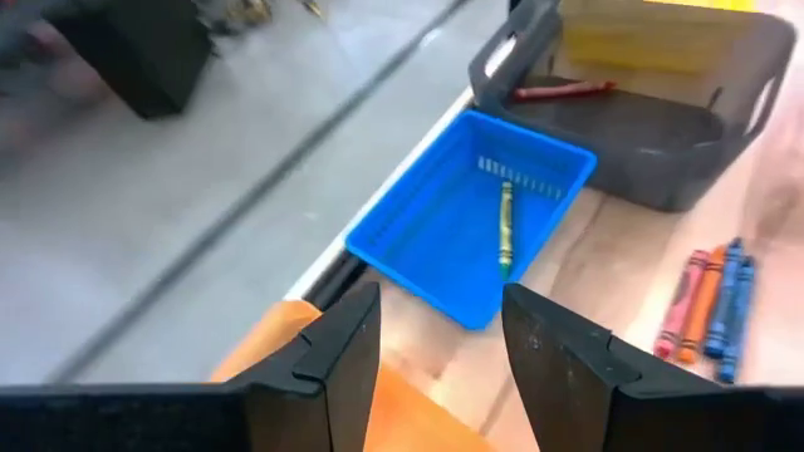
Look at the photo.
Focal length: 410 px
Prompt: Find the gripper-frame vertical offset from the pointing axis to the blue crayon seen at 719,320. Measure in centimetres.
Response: Down 8.3 centimetres

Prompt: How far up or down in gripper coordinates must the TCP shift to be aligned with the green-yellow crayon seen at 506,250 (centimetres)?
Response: Down 6.2 centimetres

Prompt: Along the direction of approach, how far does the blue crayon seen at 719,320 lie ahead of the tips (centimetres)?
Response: 12.0 centimetres

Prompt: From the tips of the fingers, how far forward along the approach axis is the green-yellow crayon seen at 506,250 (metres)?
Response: 0.183 metres

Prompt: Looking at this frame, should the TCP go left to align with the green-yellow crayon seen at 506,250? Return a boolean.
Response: False

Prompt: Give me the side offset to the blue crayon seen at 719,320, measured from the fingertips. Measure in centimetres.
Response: Right 18.4 centimetres

